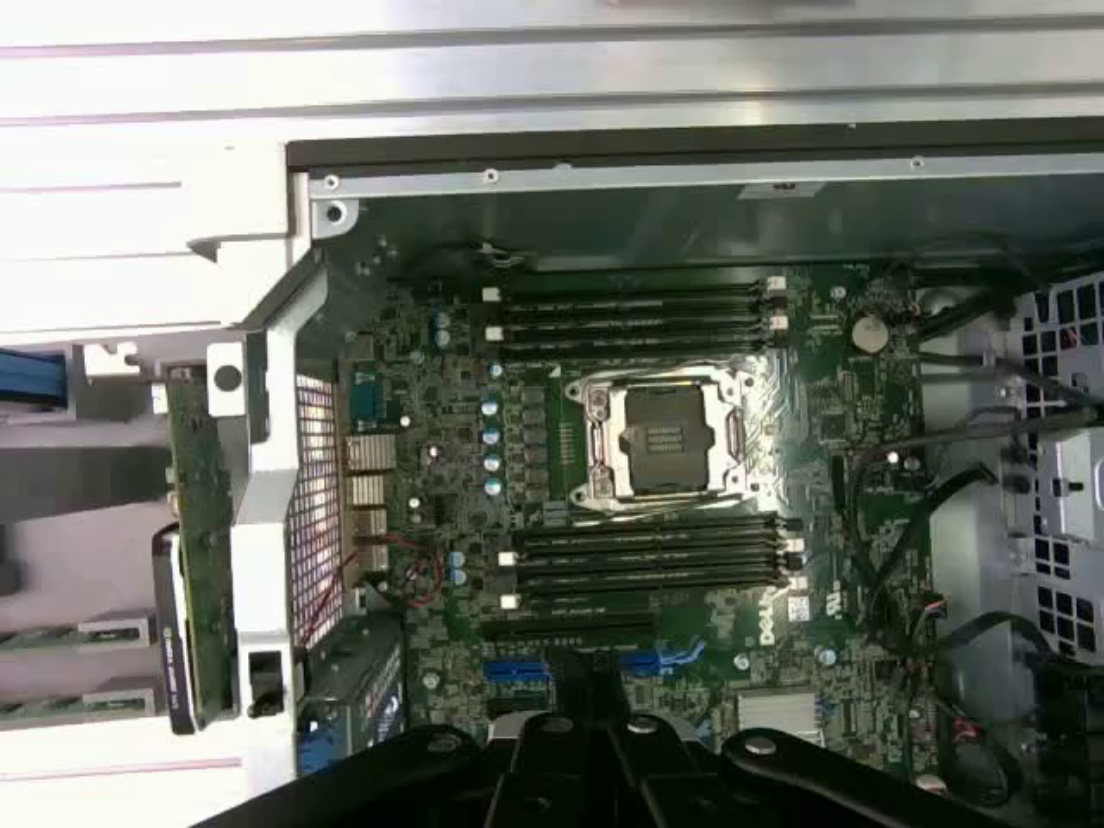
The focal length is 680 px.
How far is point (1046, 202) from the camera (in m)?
0.253
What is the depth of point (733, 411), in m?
0.361
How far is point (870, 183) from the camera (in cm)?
22.7
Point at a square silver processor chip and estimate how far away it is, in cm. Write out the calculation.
Location: (664, 430)
Edges: (586, 443), (741, 432)
Apparent size = √((741 − 586)² + (443 − 432)²) = 155 px
Physical size ≈ 8.3 cm
Depth = focal length × physical size ÷ apparent size = 680 × 8.3 ÷ 155 = 36.4 cm
